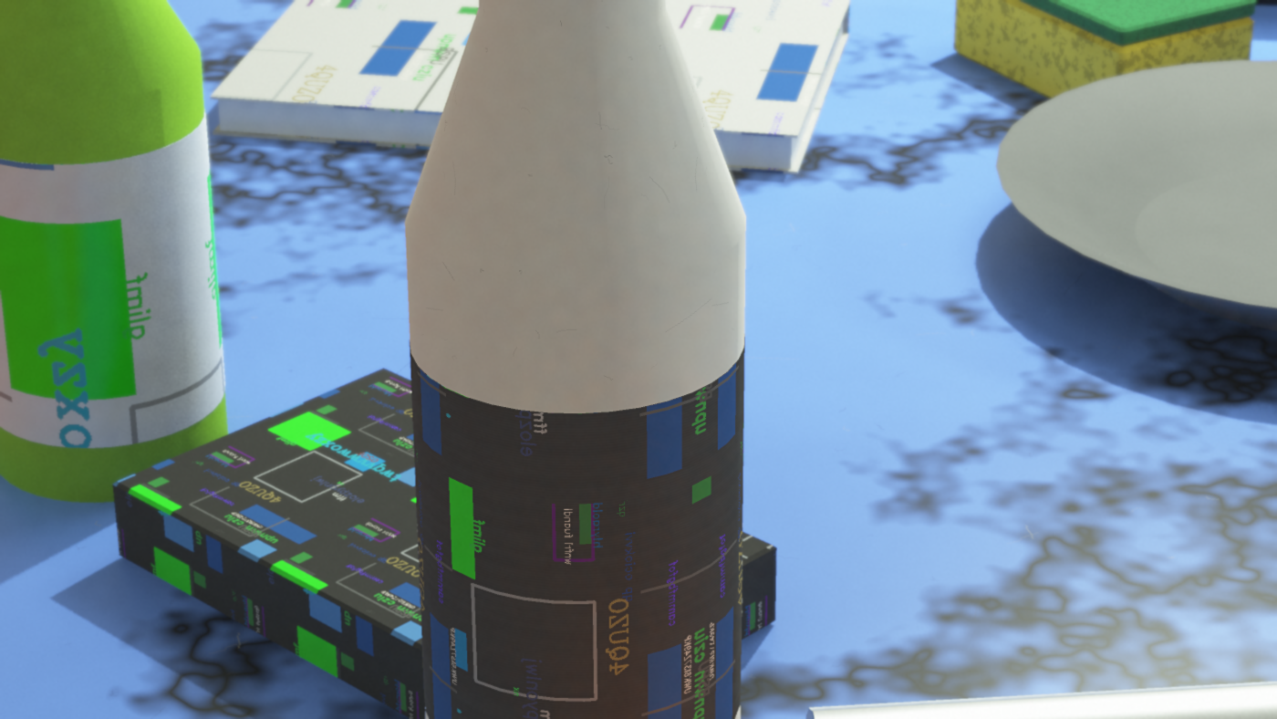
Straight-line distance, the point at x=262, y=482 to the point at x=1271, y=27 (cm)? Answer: 47.2
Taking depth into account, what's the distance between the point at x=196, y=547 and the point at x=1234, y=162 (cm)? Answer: 37.2
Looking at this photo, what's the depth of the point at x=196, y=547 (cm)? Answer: 66.9
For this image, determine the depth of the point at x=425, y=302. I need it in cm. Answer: 51.4
